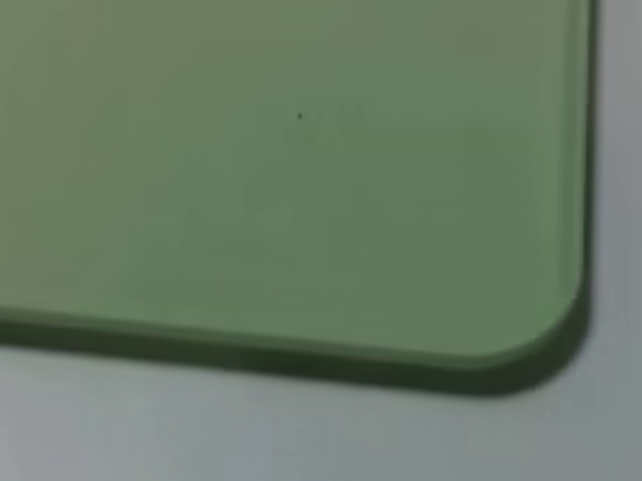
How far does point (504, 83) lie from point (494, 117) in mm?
14

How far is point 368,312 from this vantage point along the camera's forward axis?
412mm

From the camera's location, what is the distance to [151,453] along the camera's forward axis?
38.7 centimetres

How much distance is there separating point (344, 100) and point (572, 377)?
114mm

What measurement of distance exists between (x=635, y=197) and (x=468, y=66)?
0.07m

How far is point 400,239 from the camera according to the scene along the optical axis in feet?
1.40

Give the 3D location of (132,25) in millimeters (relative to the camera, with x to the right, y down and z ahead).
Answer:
(-58, -66, 470)

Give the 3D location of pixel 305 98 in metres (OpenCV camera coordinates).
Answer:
(-0.005, -0.043, 0.456)

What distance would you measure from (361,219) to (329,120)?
0.124 feet

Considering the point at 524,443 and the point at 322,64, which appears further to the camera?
the point at 322,64

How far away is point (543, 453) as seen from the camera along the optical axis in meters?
0.39

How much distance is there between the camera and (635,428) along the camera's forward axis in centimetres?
39.5

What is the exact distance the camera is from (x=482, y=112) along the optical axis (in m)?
0.46

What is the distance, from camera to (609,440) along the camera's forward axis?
0.39 meters

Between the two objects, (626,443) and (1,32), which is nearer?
(626,443)

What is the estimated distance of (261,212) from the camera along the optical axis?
0.43 metres

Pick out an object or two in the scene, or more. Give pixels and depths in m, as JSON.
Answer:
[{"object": "tray", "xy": [134, 59], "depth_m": 0.462}]

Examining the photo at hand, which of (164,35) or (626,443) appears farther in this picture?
(164,35)
